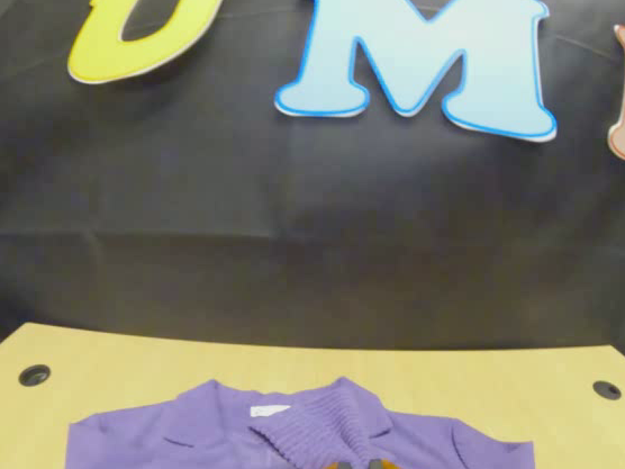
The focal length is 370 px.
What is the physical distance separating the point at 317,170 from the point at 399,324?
28.3 cm

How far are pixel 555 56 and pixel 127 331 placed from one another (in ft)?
2.78

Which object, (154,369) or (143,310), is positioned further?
(143,310)

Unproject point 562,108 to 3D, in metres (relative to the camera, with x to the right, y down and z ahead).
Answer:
(0.343, -0.230, 0.401)

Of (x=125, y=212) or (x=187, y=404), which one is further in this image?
(x=125, y=212)

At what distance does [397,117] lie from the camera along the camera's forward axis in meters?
0.43

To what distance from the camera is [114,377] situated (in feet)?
1.31

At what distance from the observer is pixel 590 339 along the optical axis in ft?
1.66

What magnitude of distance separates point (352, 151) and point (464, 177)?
0.15 metres

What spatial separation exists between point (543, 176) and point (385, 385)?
0.40m

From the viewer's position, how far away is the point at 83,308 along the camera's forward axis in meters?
0.55

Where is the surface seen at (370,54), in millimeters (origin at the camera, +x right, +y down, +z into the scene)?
(64, -271, 413)

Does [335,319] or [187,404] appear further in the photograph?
[335,319]

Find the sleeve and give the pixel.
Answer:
(314, 427)

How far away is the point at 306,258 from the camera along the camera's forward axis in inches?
19.62

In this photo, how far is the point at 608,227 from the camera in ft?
1.47

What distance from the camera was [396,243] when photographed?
1.572 feet

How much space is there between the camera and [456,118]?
42.0 centimetres
